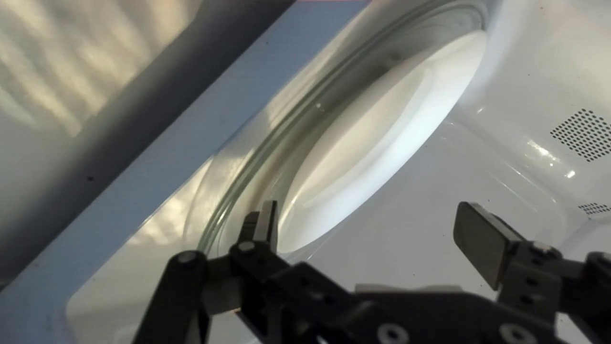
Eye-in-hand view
The white dish at 406,148 and pixel 35,239 differ in depth, and the closer of them is pixel 35,239.
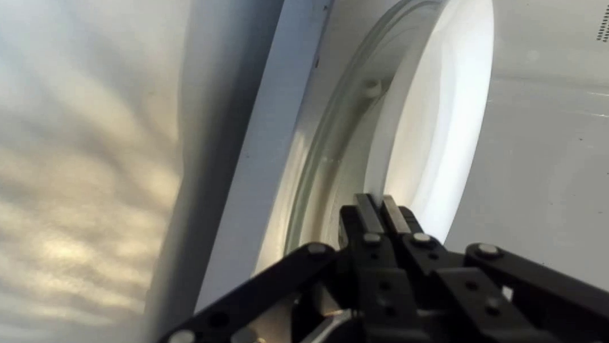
Pixel 578,68 and pixel 489,151 differ in depth, and the closer of them is pixel 578,68.
